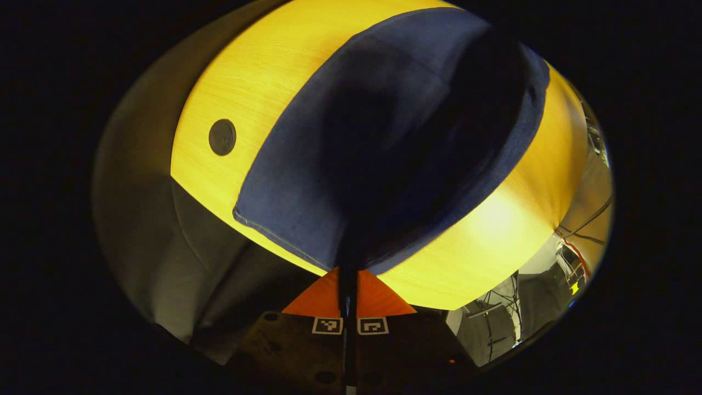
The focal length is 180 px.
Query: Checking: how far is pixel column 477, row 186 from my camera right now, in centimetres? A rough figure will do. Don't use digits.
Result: fourteen centimetres
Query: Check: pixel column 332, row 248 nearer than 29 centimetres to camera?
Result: yes
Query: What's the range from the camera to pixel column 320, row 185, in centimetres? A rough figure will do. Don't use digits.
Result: seventeen centimetres
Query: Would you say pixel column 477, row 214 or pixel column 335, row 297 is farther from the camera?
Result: pixel column 477, row 214
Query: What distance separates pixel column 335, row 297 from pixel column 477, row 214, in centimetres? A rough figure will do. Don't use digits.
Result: eighteen centimetres
